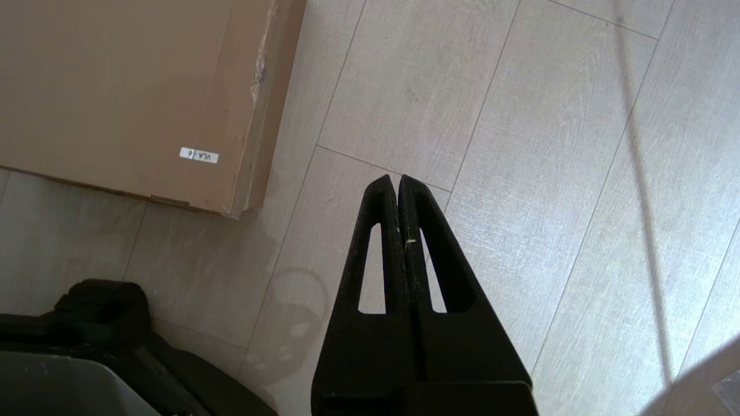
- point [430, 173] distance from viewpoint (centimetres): 54
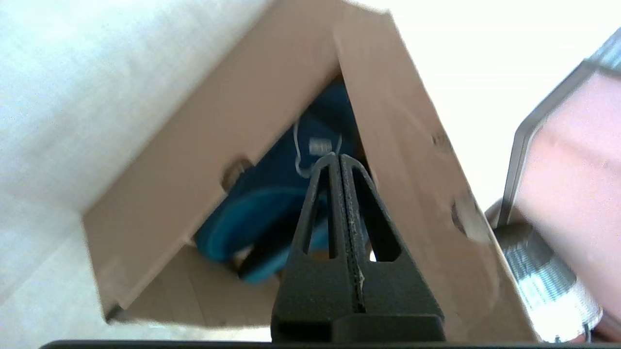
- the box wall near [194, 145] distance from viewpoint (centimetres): 25
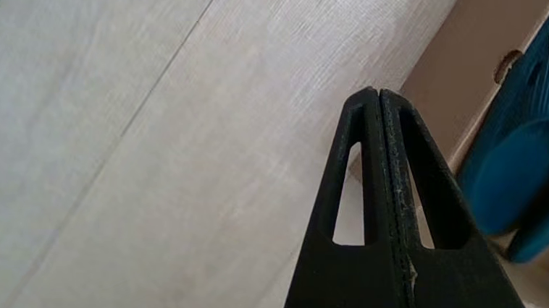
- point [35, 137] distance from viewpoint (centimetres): 38
